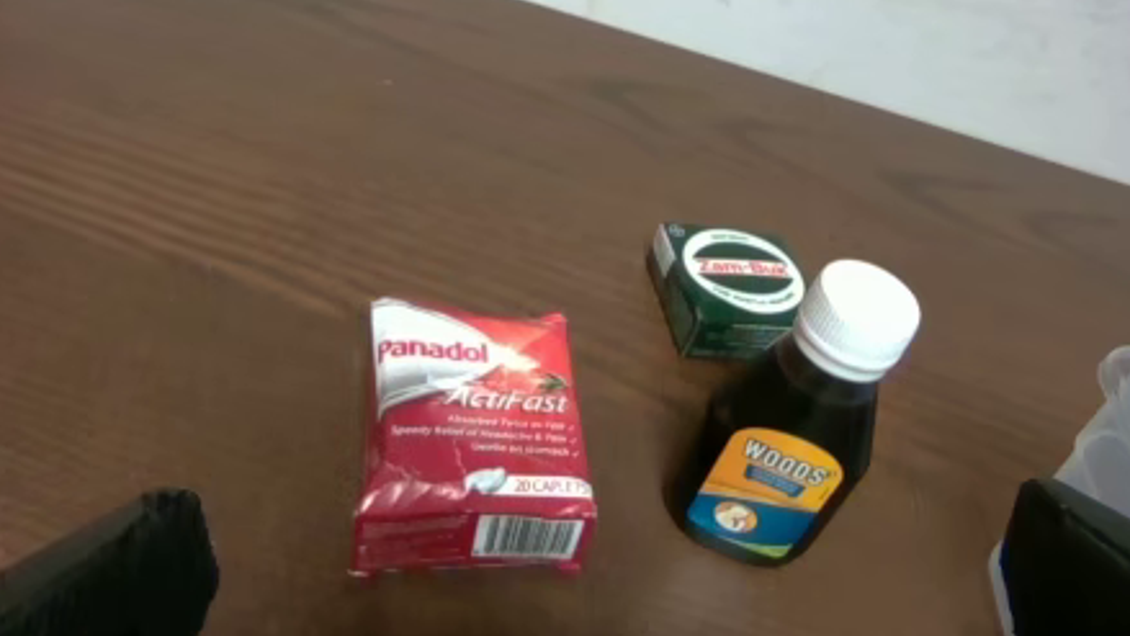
Do you know how wide the red Panadol pack at [474, 500] is (cm)? Round it. About 6 centimeters.
